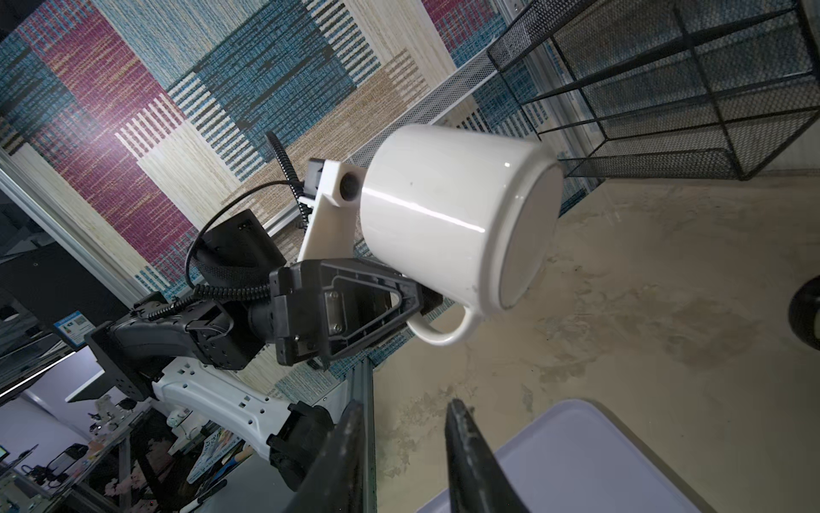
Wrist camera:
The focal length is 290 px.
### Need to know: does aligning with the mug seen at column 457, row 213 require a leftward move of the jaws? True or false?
False.

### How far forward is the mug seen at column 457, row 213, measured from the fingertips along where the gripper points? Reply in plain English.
Projected onto the approach axis, the distance from the fingertips to the mug seen at column 457, row 213 comes to 5.4 centimetres.

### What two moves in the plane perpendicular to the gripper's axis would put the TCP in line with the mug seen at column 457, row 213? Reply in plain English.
To center the mug seen at column 457, row 213 on the tool axis, the gripper moves 2.4 centimetres right and 4.6 centimetres up.

